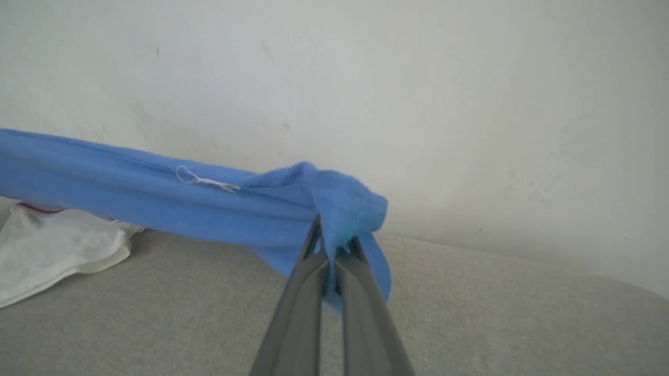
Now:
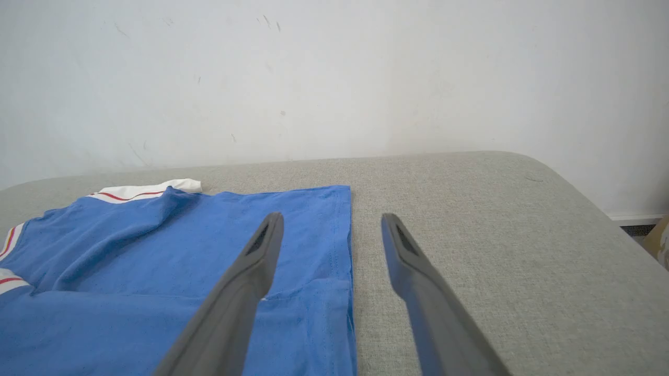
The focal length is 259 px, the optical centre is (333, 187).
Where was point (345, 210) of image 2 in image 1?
out of view
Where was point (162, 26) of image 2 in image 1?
out of view
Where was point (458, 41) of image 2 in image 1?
[605, 73]
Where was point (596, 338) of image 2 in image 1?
out of view
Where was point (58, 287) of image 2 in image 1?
out of view
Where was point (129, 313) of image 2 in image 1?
out of view
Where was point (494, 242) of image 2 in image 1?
out of view
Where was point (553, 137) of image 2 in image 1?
out of view
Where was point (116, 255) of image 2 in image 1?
out of view
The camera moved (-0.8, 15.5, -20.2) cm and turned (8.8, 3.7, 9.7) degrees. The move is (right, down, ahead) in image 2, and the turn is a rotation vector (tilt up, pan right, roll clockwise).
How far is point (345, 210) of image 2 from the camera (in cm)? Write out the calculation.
Match in image 1: out of view, so can't triangulate
Estimated depth ≈ 29.8 cm
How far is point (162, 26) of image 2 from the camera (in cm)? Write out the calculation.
Match in image 1: out of view, so can't triangulate
Estimated depth ≈ 47.3 cm
